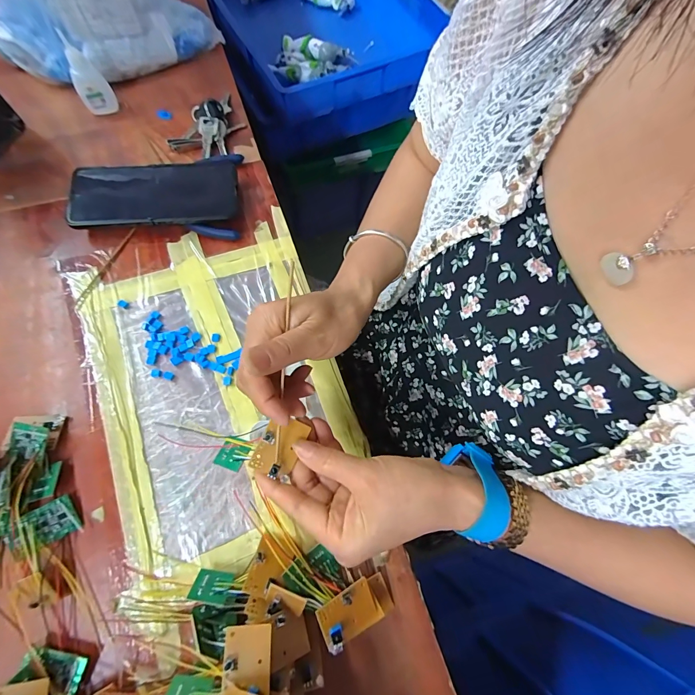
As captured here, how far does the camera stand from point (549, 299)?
193mm

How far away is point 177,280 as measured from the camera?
1.225 feet

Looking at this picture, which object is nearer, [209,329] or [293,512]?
[293,512]

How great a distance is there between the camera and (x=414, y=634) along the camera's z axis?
28.6 centimetres

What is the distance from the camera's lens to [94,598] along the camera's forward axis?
280mm

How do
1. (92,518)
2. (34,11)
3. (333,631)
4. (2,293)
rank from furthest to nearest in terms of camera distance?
(34,11)
(2,293)
(92,518)
(333,631)

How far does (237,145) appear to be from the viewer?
1.449 feet

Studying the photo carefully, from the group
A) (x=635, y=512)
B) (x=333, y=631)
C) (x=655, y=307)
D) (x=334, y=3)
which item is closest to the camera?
(x=655, y=307)

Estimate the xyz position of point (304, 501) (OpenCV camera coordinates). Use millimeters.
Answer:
(-29, 105, 236)

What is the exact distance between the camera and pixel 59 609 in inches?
11.09

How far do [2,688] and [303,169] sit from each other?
3.034 feet

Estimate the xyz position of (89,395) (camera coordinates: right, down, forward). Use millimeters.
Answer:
(-247, 46, 331)

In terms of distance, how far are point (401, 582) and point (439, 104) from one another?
1.282ft

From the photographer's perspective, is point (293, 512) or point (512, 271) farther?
point (293, 512)

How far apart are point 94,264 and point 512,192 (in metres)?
0.413

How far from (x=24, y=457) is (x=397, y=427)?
342mm

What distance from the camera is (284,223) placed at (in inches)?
15.91

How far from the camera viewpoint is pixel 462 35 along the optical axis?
22.0cm

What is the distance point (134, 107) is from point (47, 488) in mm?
469

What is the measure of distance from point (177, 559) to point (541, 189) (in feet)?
1.231

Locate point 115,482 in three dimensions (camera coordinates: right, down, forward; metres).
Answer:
(-0.206, 0.120, 0.307)

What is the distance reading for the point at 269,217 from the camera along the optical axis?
40.7 cm

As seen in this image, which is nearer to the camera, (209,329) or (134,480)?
(134,480)
